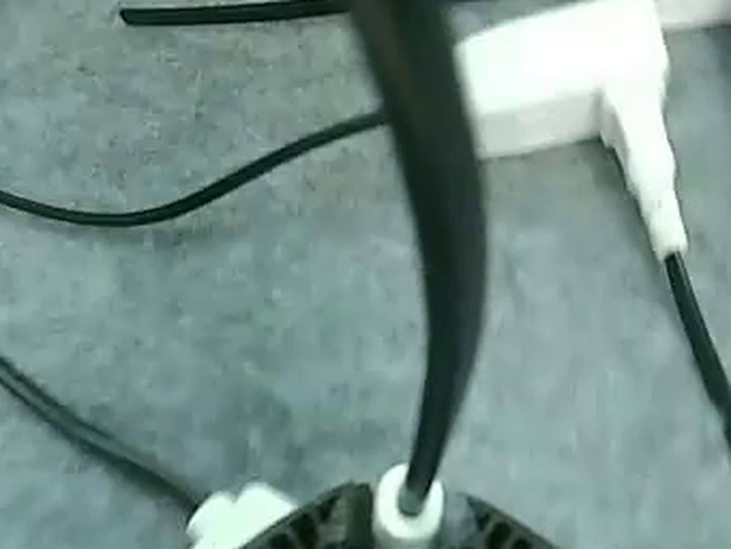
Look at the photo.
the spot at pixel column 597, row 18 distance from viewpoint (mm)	211
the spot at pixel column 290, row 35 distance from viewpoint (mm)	266
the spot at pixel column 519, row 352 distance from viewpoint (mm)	214
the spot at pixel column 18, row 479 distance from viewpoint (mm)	233
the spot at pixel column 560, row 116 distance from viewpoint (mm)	218
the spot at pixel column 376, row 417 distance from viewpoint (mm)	216
